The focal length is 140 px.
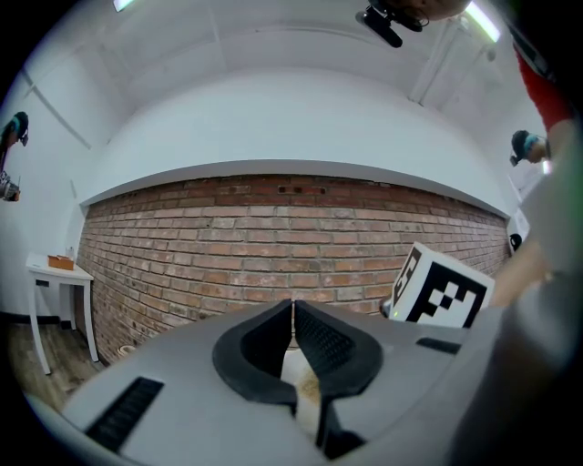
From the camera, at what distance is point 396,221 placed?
1.993 ft

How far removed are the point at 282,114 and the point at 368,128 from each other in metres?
0.496

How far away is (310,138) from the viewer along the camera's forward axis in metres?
0.564

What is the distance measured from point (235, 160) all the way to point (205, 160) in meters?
0.155

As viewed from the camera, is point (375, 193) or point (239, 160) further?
point (375, 193)

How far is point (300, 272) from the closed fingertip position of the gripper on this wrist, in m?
0.438

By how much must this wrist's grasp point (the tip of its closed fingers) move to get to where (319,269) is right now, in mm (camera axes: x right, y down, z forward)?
(102, 97, 428)

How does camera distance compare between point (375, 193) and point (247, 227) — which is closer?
point (247, 227)

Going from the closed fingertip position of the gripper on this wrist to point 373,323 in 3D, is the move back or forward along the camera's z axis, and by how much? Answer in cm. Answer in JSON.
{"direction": "back", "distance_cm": 5.1}

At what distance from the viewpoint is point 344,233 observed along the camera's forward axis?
584mm

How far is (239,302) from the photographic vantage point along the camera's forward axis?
494mm

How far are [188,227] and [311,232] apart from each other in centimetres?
59.2

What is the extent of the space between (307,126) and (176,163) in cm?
69.0

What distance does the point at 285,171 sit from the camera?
0.597 meters

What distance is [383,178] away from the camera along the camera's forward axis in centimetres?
59.3

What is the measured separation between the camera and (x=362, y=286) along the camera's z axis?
519mm

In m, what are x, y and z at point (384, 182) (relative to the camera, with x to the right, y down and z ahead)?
(0.487, -0.264, 0.618)

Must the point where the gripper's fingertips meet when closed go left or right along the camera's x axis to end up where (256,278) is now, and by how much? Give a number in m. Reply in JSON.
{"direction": "left", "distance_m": 0.149}

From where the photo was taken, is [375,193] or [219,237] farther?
[375,193]

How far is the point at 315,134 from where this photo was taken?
1.889ft

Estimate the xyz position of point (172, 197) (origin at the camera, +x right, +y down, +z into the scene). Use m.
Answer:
(-0.682, -0.199, 0.630)

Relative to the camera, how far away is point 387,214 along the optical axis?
617mm

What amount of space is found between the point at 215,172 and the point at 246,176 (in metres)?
0.156

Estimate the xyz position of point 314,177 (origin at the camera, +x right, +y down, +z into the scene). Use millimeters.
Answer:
(116, -279, 665)

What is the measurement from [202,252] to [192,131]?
715mm
